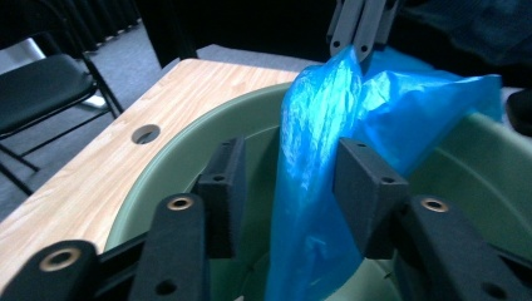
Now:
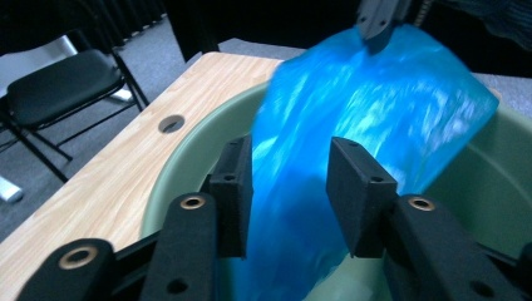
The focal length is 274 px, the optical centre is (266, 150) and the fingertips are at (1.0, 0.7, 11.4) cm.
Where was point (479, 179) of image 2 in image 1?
[459, 184]
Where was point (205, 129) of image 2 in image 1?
[185, 139]
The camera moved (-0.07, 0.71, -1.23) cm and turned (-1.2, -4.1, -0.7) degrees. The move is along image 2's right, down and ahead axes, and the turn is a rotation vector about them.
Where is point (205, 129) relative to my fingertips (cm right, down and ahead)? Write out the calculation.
Same point in image 1: (185, 139)
Lens distortion: small
With the camera's turn undone = (185, 139) rotated by (1.2, 4.1, 0.7) degrees = (206, 133)
Disparity in y = 133 - 129 = 4 px, too small to triangulate
Depth ≈ 18.1 cm
Right of the camera = (x - centre x) · depth / focal length = (205 - 266) · 18.1 / 274 = -4.0 cm
Down from the camera = (y - centre y) · depth / focal length = (129 - 150) · 18.1 / 274 = -1.4 cm
Offset = (right, down, depth) - fingertips = (-4.0, -1.4, 18.1) - (1.0, 0.7, 11.4) = (-5.0, -2.1, 6.7) cm
Is that point where the fingertips would close? no
